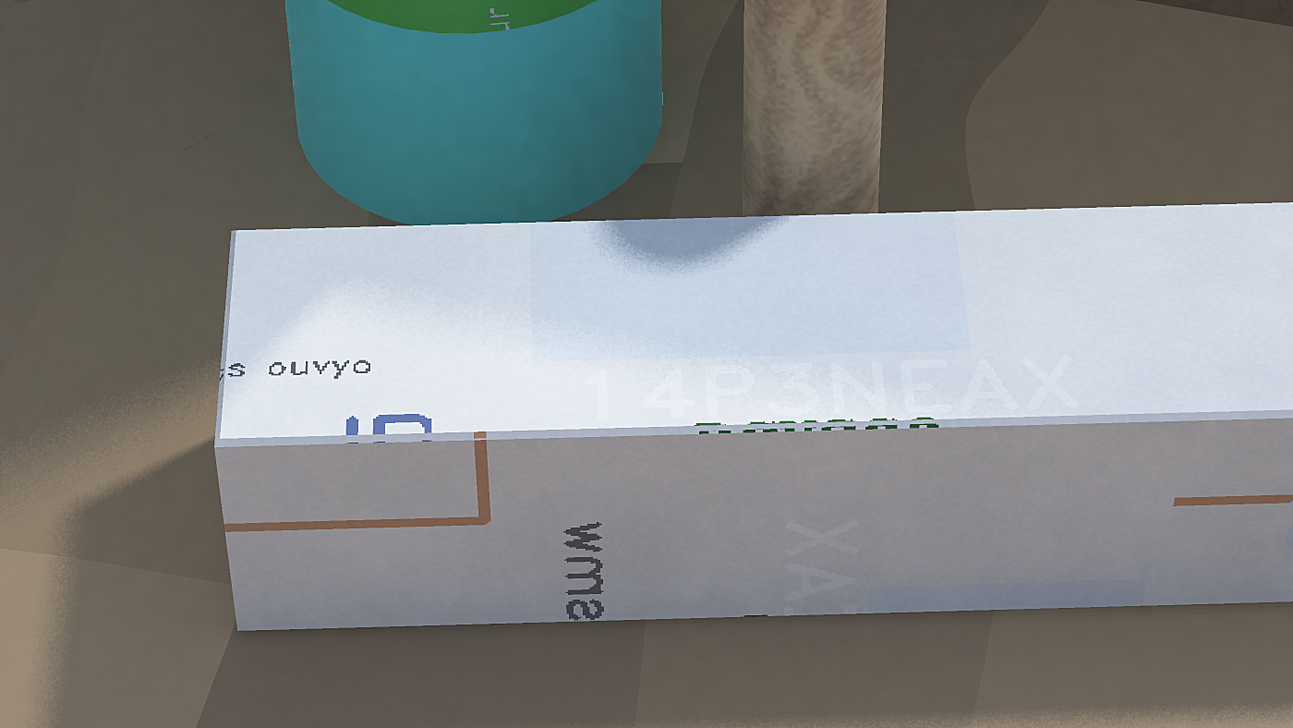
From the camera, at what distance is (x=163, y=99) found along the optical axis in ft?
2.037

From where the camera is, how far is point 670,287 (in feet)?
1.737

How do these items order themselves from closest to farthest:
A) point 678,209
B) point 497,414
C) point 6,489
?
point 497,414 < point 6,489 < point 678,209

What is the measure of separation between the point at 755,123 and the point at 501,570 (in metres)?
0.075

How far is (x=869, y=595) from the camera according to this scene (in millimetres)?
532

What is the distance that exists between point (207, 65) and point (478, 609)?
13.6 cm

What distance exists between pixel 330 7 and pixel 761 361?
0.102 meters

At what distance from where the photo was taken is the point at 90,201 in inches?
23.72

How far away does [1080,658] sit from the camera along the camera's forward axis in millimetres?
529

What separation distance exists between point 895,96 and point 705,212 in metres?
0.043

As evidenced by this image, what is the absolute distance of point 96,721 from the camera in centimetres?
52.3

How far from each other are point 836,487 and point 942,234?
44 millimetres

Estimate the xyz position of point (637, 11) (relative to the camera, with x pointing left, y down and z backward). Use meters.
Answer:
(0.001, -0.055, -0.585)

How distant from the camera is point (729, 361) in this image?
518 millimetres

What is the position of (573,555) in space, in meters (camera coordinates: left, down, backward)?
(0.010, 0.027, -0.525)

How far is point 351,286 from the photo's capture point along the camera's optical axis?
53.0cm

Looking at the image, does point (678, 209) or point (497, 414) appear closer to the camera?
point (497, 414)

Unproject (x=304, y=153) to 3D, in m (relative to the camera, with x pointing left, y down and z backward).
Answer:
(0.055, -0.034, -0.610)

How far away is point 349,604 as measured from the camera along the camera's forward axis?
20.89 inches

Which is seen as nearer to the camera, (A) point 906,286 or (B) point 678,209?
(A) point 906,286

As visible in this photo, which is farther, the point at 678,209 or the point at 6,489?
the point at 678,209

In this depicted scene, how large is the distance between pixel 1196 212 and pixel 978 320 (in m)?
0.040

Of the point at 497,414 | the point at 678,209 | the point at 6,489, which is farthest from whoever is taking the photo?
the point at 678,209
